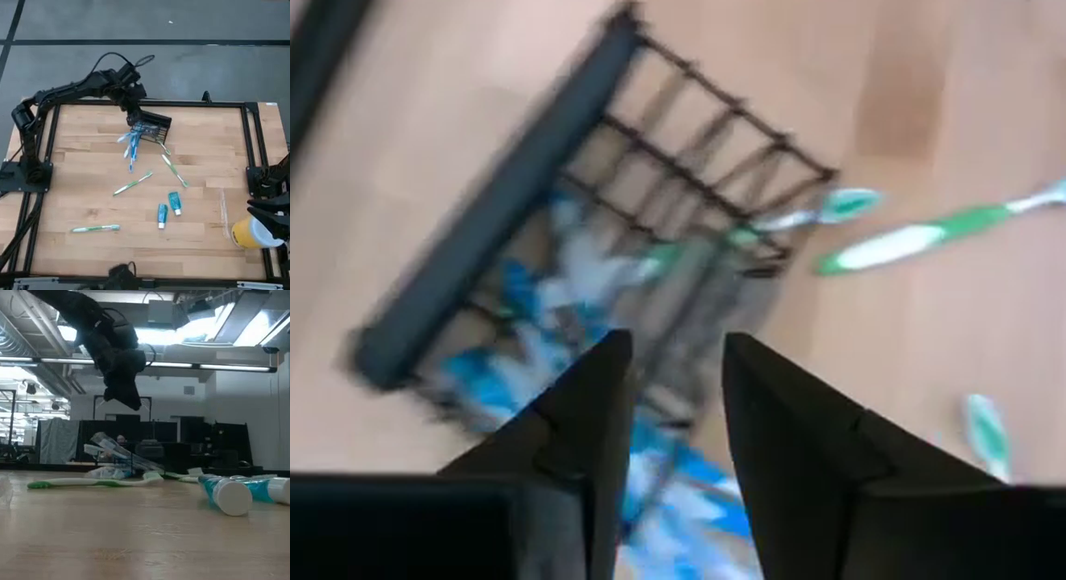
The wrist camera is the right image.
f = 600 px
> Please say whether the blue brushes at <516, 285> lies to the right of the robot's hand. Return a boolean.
False
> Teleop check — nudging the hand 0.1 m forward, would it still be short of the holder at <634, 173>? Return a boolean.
True
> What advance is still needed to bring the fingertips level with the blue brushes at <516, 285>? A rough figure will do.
Around 14 cm
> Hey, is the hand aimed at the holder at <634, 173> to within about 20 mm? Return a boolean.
True
